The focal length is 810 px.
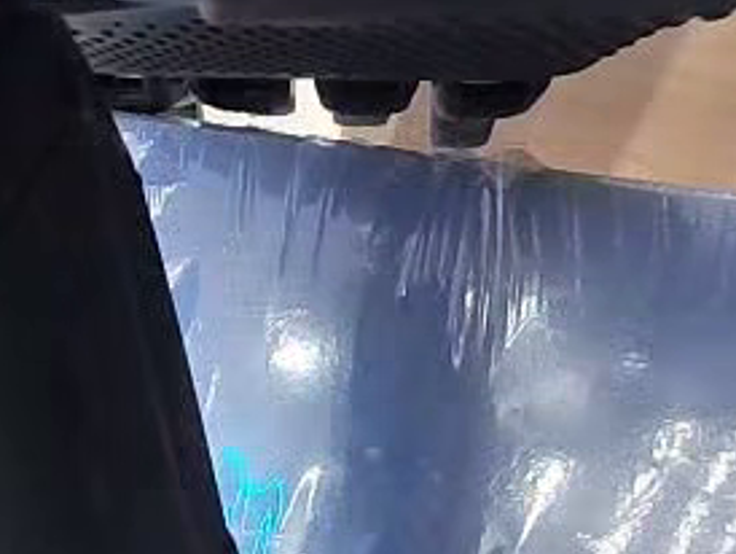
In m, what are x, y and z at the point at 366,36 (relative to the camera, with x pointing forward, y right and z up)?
(0.080, 0.000, 0.023)

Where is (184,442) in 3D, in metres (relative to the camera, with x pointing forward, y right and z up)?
(0.077, -0.018, -0.016)

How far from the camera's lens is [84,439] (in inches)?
2.43

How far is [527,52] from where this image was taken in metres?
0.091

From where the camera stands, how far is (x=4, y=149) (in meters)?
0.050

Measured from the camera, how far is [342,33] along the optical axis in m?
0.078

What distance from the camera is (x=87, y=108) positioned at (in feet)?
0.195

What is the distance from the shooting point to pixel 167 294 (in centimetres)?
7.4

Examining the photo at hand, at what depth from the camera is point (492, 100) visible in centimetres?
11.5

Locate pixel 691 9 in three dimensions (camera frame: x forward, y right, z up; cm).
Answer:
(8.2, 3.0, 2.5)

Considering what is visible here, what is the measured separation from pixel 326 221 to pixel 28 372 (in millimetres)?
86

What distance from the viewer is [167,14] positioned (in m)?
0.069

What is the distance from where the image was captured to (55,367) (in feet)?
0.188
